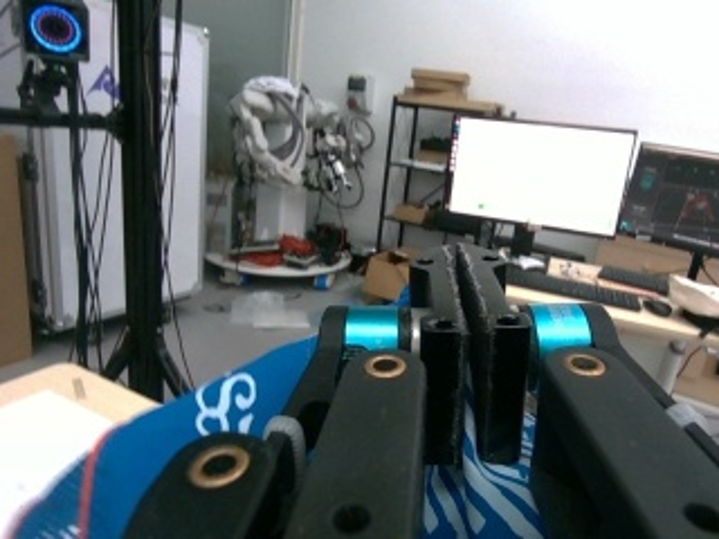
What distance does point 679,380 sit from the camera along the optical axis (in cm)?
227.6

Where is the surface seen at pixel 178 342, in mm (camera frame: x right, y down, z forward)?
(-832, 339, 2346)

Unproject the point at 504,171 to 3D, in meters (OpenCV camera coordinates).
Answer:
(0.520, -0.350, 1.709)

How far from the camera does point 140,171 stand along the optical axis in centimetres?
146.7

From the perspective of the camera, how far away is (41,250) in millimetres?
2016

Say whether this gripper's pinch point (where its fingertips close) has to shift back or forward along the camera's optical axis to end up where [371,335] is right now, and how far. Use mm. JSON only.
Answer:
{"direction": "back", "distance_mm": 24}

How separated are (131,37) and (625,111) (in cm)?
251.3

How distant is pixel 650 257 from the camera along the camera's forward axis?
2256 mm

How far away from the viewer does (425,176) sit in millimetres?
3481

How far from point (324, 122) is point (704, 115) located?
2302mm

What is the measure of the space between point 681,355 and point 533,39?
2.09 meters

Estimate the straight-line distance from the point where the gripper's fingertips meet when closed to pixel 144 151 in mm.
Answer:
1522

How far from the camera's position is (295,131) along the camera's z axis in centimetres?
313.9

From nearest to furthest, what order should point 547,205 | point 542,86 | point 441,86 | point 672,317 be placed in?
1. point 672,317
2. point 547,205
3. point 542,86
4. point 441,86

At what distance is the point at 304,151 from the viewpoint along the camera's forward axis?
10.485 feet

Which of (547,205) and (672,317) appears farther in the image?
(547,205)

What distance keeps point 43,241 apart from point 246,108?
137.1cm

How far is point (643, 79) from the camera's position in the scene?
258.3 centimetres

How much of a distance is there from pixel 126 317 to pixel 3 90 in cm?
115.5

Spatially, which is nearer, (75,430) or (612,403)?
(612,403)

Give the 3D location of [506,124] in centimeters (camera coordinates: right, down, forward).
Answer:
(51.7, -50.9, 167.1)

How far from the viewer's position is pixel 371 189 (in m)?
3.61

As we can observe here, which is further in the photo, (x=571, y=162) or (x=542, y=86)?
(x=542, y=86)

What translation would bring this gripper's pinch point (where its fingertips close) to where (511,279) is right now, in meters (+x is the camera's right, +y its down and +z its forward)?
(0.474, 0.026, 1.438)

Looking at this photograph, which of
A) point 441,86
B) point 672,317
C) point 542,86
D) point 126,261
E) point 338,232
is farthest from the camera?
point 338,232

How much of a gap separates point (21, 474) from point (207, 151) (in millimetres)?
2904

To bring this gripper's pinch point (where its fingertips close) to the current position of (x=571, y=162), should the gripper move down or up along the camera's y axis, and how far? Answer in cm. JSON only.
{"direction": "up", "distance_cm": 37.2}
